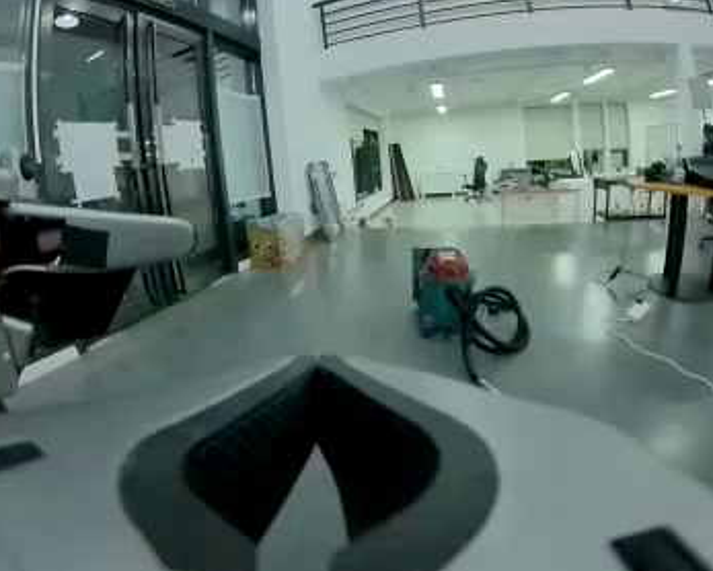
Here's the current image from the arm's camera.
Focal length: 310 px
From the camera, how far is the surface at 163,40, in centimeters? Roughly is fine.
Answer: 176cm
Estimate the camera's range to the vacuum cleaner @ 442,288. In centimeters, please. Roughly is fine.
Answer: 178cm
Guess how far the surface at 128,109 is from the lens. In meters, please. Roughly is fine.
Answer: 1.67m
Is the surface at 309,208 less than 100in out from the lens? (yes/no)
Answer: No
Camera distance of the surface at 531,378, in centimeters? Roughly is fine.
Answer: 144cm
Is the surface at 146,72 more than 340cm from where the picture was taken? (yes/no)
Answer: No
